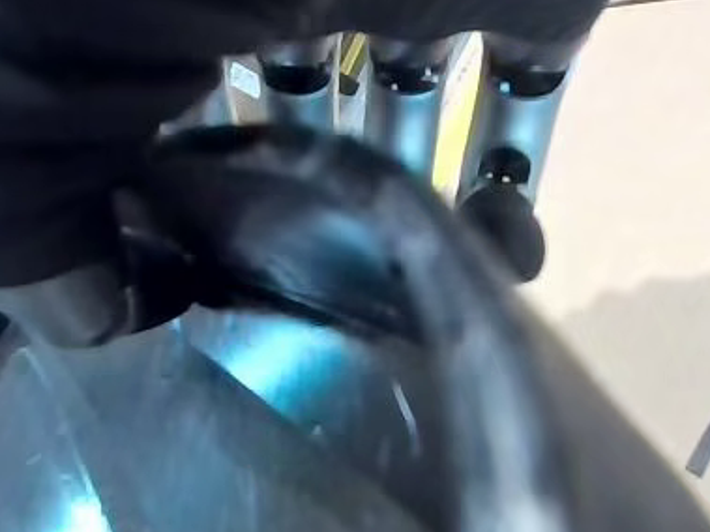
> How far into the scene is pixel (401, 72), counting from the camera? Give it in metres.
0.132 m from the camera.
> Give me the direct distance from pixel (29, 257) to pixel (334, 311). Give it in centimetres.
Approximately 6.1 cm.
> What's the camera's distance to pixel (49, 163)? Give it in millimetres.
Roughly 66 mm from the viewpoint.
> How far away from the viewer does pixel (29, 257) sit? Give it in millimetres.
76 mm.
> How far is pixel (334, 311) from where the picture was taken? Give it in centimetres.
Maybe 12.1 cm.
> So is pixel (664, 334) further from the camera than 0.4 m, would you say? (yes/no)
No
